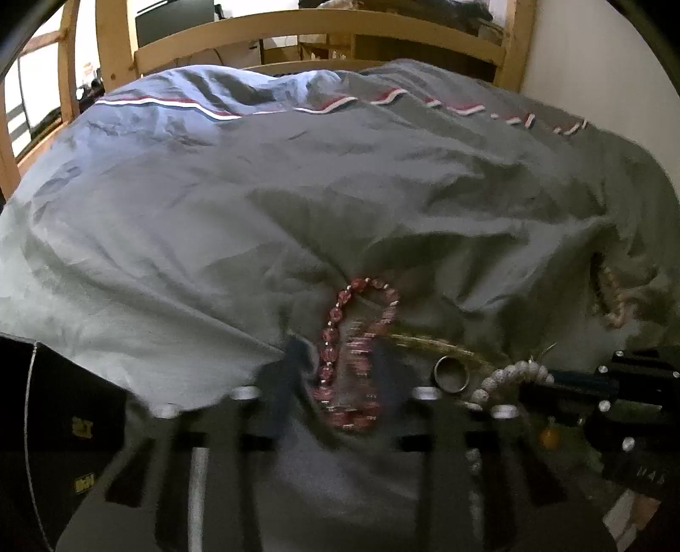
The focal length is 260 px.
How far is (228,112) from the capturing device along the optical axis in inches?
10.32

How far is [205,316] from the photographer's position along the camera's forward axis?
113 mm

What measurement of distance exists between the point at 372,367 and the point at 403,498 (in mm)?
60

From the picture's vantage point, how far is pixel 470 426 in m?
0.06

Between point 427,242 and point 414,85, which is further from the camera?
point 414,85

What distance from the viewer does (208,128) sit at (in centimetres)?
23.5

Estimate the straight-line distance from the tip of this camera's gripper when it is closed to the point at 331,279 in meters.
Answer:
0.04

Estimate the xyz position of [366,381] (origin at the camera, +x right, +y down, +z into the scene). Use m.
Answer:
(0.013, 0.043, 0.109)

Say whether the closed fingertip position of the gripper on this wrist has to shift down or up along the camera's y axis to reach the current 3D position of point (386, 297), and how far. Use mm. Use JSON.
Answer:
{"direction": "up", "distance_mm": 27}

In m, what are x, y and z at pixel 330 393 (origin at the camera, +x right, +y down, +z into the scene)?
(-0.003, 0.048, 0.107)

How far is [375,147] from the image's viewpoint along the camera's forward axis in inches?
7.92

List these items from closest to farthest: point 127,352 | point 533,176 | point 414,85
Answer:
1. point 127,352
2. point 533,176
3. point 414,85

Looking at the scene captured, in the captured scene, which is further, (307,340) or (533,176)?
(533,176)

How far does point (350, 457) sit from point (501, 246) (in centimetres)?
14.0

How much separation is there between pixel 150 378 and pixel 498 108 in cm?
53.0

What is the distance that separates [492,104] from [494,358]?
0.42 meters

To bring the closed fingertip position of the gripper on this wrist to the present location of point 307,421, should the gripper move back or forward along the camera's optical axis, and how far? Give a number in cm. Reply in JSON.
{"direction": "back", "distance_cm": 3.2}

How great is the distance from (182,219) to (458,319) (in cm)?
18.3

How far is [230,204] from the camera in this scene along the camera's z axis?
15.2cm

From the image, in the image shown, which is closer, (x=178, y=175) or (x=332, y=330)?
(x=332, y=330)

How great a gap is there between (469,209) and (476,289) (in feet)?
0.21

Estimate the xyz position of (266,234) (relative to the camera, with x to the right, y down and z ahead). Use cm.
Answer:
(-3.9, -2.7, 13.9)

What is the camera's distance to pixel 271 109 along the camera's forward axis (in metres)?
0.28

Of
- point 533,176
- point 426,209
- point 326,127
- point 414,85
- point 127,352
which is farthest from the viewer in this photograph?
point 414,85

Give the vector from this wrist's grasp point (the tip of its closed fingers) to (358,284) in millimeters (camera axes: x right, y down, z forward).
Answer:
(11, -34, 5)

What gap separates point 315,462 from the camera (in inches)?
3.39

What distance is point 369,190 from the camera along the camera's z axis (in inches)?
5.86
